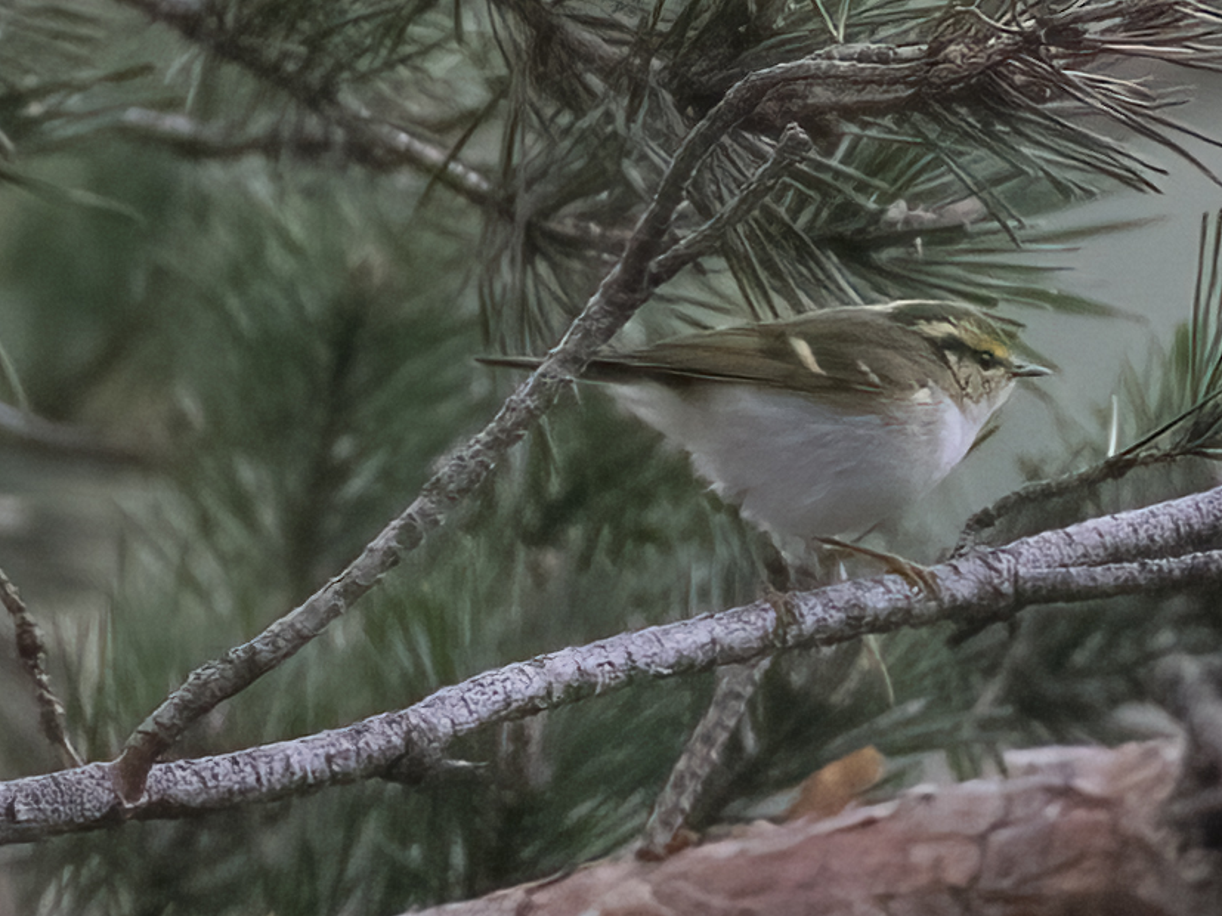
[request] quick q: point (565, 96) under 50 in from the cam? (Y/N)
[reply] Y.
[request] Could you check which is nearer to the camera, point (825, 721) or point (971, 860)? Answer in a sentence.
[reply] Between point (825, 721) and point (971, 860), the one that comes first in depth is point (971, 860).
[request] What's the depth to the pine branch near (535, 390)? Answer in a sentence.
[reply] The photo places the pine branch near (535, 390) at a depth of 17.5 in.
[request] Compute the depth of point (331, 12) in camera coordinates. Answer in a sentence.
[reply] Looking through the camera, point (331, 12) is about 24.6 in away.
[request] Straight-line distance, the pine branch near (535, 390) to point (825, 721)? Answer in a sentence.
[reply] Going straight from the pine branch near (535, 390) to point (825, 721) covers 7.1 in.
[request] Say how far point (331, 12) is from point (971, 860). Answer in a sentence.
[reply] The 3D distance between point (331, 12) and point (971, 860) comes to 12.7 in.
